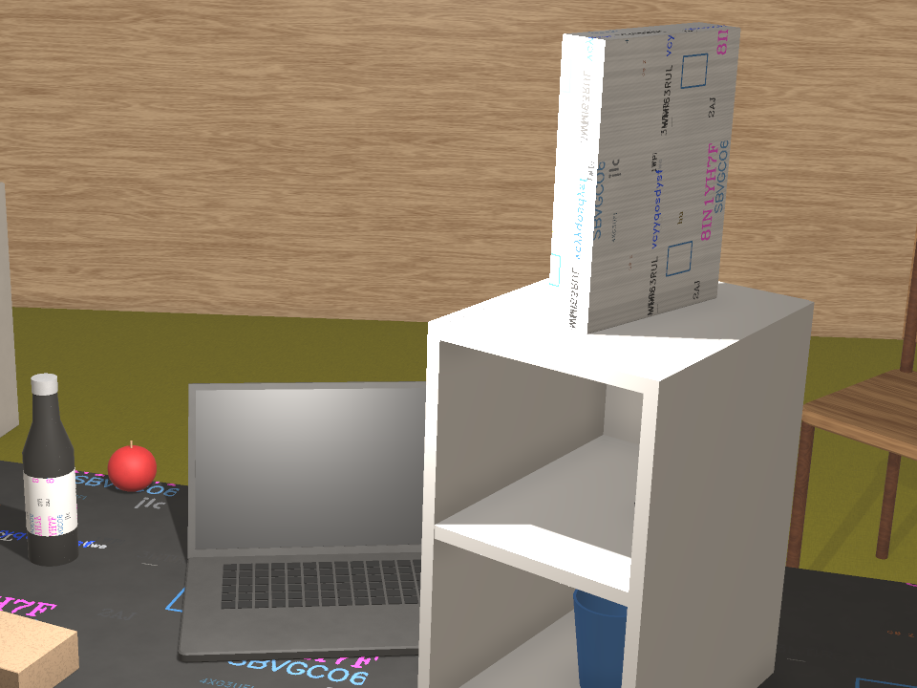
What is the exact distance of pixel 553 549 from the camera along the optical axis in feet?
4.749

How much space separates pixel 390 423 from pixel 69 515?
0.404 m

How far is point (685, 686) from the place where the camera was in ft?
4.865

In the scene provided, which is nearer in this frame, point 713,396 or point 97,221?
point 713,396

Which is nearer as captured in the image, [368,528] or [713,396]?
[713,396]

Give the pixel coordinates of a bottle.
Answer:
[49,481]

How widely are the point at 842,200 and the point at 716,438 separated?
381.9 centimetres

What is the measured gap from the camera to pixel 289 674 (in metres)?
1.636

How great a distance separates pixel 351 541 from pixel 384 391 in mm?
192

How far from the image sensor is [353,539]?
6.204 ft

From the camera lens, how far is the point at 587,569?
4.626 ft

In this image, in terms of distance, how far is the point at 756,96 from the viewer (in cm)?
495.5

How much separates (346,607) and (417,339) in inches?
129.38

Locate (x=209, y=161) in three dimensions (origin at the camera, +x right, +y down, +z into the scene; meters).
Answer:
(-0.818, -0.601, 5.052)

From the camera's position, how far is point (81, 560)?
73.72 inches

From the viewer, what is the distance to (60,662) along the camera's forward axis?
1.599 m

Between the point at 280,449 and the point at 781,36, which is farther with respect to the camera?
the point at 781,36

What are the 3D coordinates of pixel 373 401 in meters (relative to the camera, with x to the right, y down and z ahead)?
(-0.107, 0.072, 1.929)
